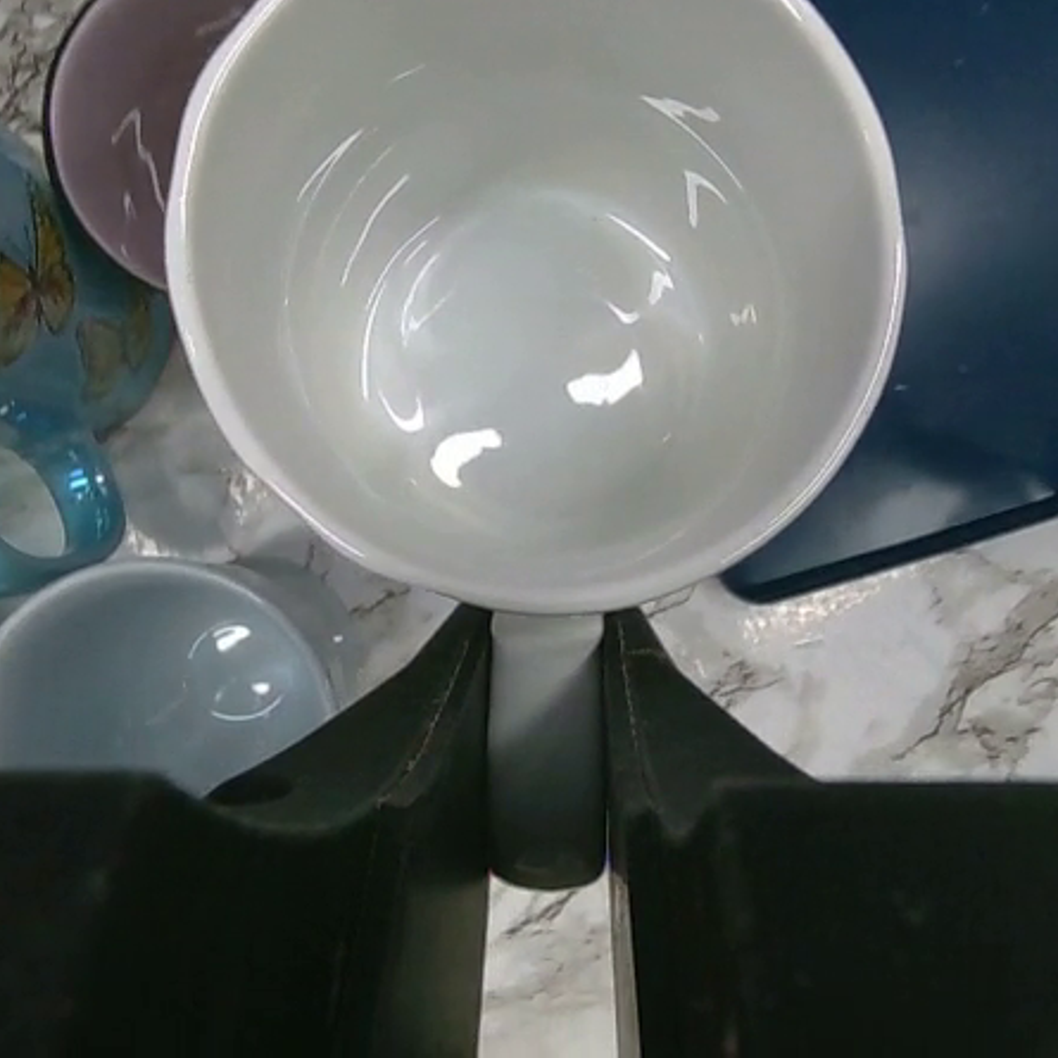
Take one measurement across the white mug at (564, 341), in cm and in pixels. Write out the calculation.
True size ≈ 8.2 cm
Opposite edges: (296, 508), (886, 141)
Size in pixels = √((886 - 296)² + (508 - 141)²) = 695 px
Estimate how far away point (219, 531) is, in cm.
30.8
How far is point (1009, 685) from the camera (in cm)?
33.9
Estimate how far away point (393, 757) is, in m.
0.083
